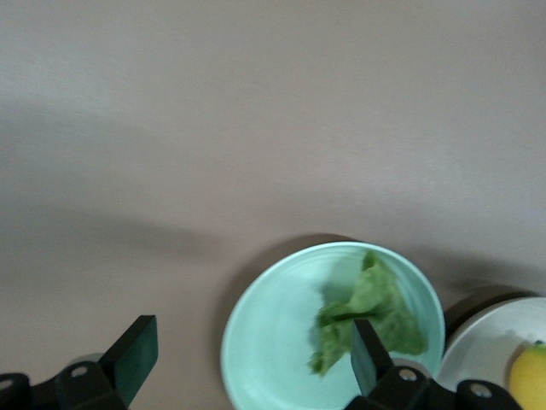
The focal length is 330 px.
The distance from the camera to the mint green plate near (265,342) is 29.0cm.
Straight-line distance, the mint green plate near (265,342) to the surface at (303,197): 13.1cm.
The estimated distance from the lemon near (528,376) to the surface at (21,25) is 50.4cm.
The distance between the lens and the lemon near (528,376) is 29.6cm.
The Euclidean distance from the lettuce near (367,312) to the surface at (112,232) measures 22.5cm.
